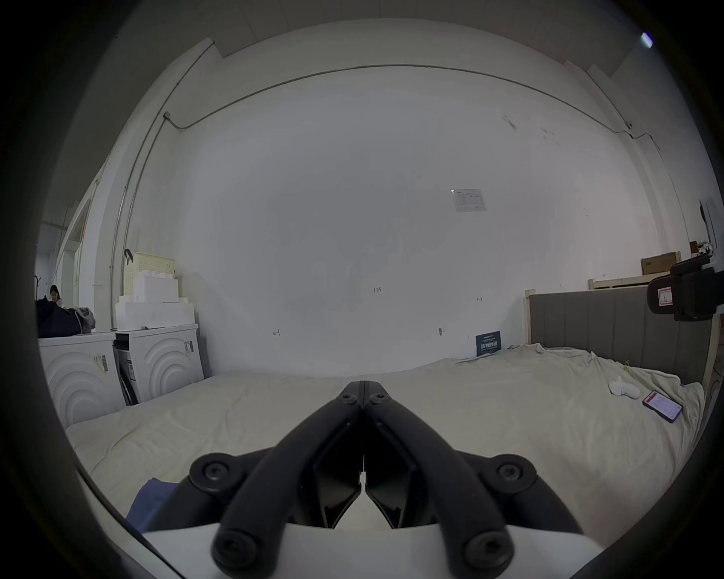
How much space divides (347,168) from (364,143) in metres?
0.25

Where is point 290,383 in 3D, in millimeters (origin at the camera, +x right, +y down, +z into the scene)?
(-377, 490, 1008)

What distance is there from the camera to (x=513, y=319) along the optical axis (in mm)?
1136

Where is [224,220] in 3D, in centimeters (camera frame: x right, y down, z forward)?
(-102.4, -51.7, 131.3)

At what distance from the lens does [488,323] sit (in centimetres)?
115.2

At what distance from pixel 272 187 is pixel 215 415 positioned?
1.38 m

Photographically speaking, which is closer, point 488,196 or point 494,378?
point 494,378

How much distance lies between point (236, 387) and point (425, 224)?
1.41 meters

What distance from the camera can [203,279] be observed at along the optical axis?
4.281 feet

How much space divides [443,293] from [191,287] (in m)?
1.80

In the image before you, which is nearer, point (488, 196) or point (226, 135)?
point (488, 196)

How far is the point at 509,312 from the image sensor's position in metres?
1.14

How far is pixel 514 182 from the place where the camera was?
117.7 centimetres

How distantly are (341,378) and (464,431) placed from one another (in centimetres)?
75.2

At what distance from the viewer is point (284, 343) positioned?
1.23 meters

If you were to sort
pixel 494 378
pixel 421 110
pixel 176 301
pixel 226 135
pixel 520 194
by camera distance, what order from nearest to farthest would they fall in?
pixel 494 378
pixel 176 301
pixel 520 194
pixel 421 110
pixel 226 135

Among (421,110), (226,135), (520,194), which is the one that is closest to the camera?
(520,194)

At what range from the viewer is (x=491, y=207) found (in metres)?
1.19

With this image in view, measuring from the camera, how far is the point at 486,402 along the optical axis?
57.0 cm

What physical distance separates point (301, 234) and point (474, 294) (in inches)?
43.98

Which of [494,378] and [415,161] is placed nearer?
[494,378]

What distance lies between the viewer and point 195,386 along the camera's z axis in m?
0.85

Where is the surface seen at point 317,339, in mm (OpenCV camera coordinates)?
(-264, 287, 1215)
